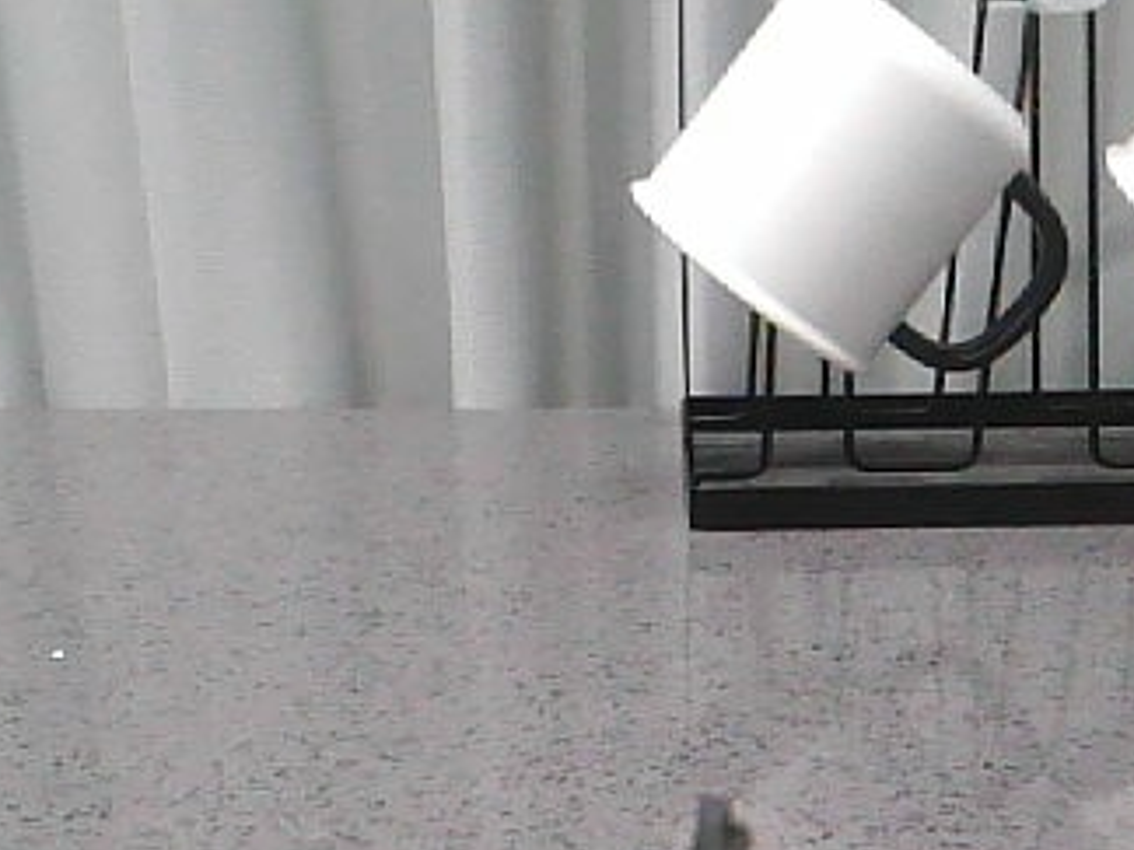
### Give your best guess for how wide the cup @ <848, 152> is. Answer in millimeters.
Roughly 87 millimeters

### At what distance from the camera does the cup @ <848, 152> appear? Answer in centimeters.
Roughly 48.4 centimeters

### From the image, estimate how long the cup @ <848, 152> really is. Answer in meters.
Roughly 0.122 meters

